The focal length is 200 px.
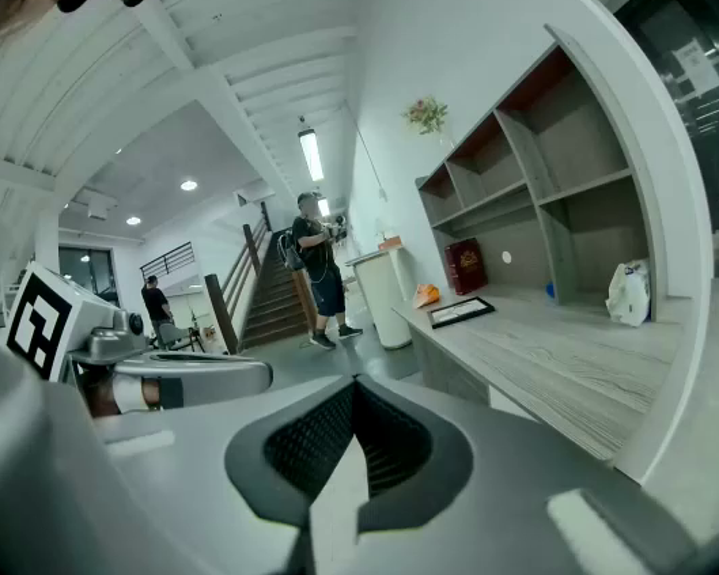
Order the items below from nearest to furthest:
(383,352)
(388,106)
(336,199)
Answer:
(388,106)
(383,352)
(336,199)

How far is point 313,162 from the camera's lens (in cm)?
231.9

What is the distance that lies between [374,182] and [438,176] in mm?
1375

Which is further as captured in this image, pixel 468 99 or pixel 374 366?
pixel 374 366

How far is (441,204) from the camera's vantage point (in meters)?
0.977

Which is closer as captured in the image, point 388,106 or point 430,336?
point 430,336

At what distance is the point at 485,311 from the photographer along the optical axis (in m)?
0.566

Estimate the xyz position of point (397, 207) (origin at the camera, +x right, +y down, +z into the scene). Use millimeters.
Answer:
(334, -700, 1703)

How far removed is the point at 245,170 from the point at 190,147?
3.737ft

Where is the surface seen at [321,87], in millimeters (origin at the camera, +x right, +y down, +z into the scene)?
(-377, -1985, 1517)

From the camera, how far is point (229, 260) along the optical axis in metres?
3.498

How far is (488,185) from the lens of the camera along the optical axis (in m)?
0.658

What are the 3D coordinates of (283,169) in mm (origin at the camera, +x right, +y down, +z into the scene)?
(-1202, -1861, 2844)

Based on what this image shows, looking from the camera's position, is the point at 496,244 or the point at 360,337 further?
the point at 360,337

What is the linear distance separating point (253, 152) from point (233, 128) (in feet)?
1.706

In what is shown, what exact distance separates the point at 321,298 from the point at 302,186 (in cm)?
269.4

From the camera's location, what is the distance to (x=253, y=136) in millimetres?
1758

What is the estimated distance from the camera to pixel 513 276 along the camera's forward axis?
0.702m

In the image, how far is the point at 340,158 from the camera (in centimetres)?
292.4

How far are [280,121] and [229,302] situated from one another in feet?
8.985

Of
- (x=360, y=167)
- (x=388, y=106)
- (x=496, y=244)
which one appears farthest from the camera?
(x=360, y=167)

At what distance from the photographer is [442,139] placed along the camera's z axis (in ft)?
2.240

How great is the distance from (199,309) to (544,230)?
4182 millimetres
